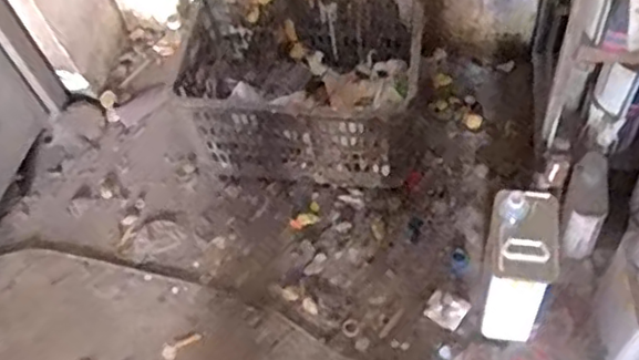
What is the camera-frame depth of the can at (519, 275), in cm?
128.4
